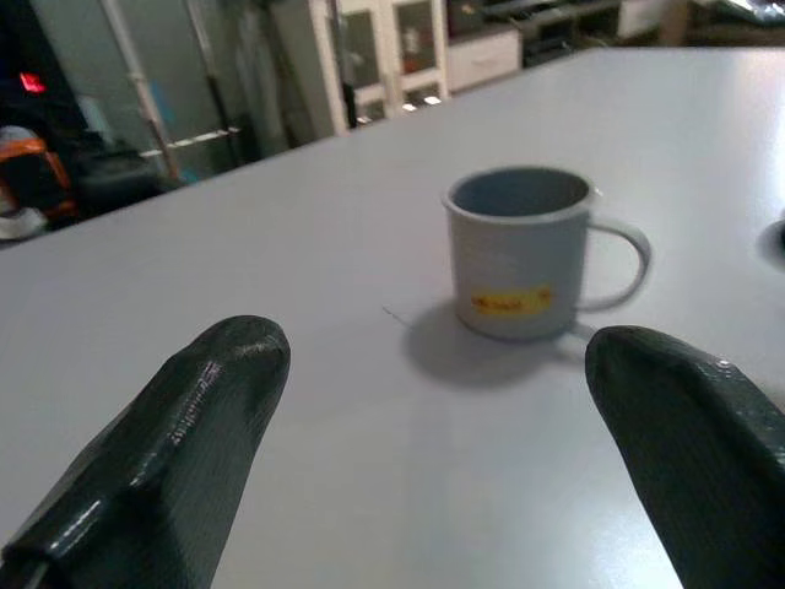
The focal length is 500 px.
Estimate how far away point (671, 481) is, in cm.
7.5
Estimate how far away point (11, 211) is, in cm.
64.2
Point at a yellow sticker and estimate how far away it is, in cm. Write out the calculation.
Position in the image: (530, 301)
Endpoints: (473, 307), (552, 298)
Size in the image = √((552 − 473)² + (307 − 298)²) = 80 px
Real size ≈ 4.4 cm
Depth = focal length × real size ÷ size in the image = 500 × 4.4 ÷ 80 = 27.5 cm
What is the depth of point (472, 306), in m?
0.288
